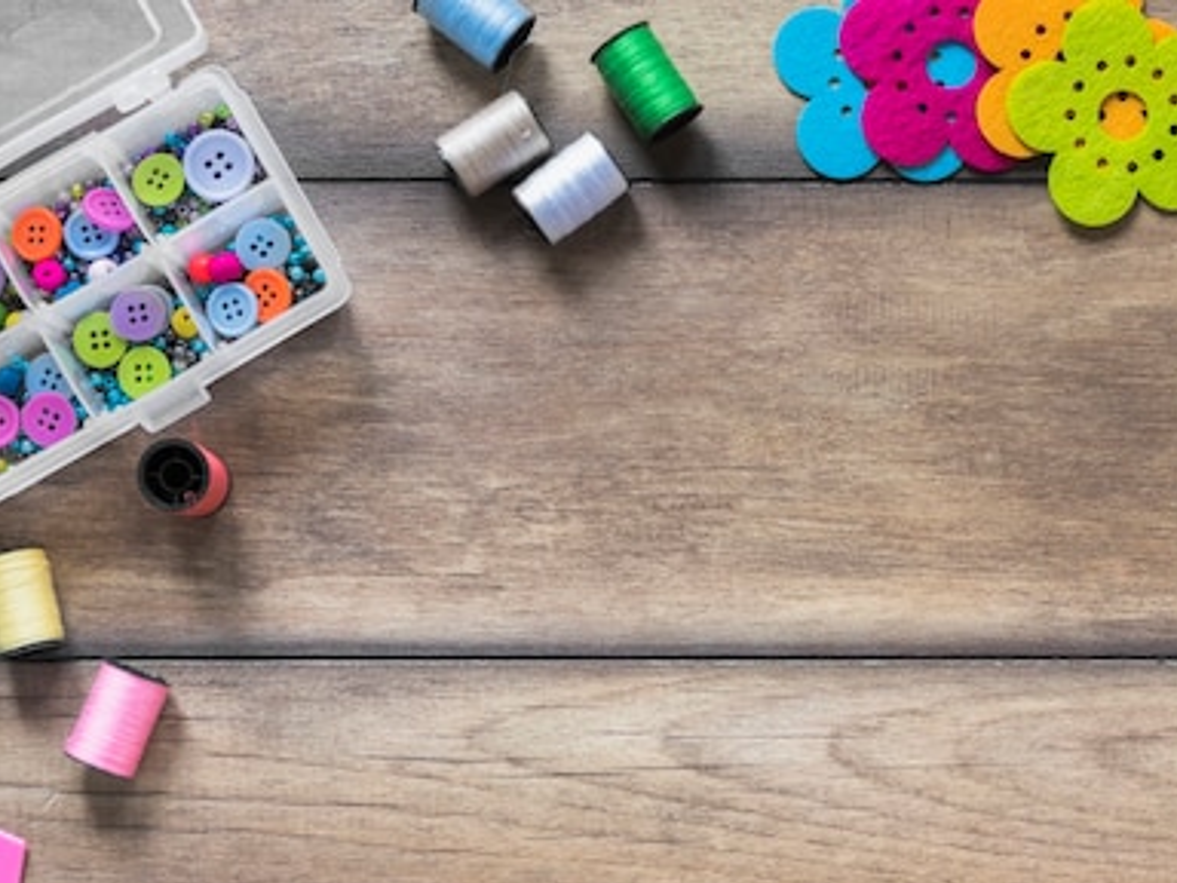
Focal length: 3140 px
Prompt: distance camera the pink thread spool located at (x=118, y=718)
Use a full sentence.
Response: In camera coordinates, the pink thread spool located at (x=118, y=718) has a depth of 849 mm.

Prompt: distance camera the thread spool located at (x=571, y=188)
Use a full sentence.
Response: In camera coordinates, the thread spool located at (x=571, y=188) has a depth of 853 mm.

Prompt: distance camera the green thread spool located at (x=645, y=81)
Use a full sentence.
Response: In camera coordinates, the green thread spool located at (x=645, y=81) has a depth of 850 mm.

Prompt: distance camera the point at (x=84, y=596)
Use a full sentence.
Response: In camera coordinates, the point at (x=84, y=596) has a depth of 862 mm.

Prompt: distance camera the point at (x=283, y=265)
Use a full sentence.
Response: In camera coordinates, the point at (x=283, y=265) has a depth of 859 mm.

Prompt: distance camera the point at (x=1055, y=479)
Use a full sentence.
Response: In camera coordinates, the point at (x=1055, y=479) has a depth of 865 mm.

